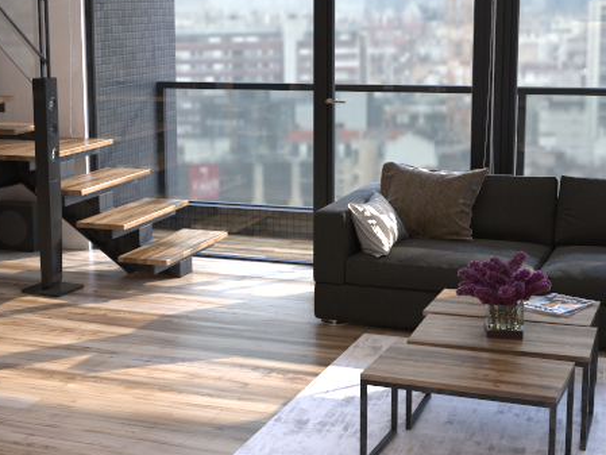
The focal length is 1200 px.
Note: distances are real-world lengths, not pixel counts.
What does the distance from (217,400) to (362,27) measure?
9.55ft

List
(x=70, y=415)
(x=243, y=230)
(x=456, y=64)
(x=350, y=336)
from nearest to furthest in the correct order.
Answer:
(x=70, y=415)
(x=350, y=336)
(x=456, y=64)
(x=243, y=230)

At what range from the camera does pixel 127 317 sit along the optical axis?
6143 millimetres

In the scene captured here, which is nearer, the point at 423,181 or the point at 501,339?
the point at 501,339

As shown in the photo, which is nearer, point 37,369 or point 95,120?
point 37,369

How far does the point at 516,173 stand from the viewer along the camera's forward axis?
689 cm

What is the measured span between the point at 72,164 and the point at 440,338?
3449 mm

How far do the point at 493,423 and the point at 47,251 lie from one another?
2.97 meters

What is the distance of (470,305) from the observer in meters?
5.03

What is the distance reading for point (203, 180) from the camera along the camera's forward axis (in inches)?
296

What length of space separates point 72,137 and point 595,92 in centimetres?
325

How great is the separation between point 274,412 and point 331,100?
2771mm

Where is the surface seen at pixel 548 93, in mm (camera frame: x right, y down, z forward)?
(1349, -739, 6749)

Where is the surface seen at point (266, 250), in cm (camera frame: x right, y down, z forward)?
(-23, 14, 746)

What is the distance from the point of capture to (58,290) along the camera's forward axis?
21.7 ft

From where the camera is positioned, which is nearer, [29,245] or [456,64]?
[456,64]

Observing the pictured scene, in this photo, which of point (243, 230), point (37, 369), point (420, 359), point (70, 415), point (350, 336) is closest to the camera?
point (420, 359)

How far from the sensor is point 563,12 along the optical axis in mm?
6648

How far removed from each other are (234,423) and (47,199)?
241 cm

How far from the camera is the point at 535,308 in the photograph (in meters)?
4.95

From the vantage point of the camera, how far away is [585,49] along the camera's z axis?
6.65 metres

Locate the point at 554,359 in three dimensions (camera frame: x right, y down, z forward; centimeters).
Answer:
(89, 47, 437)

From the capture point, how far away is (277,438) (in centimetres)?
448
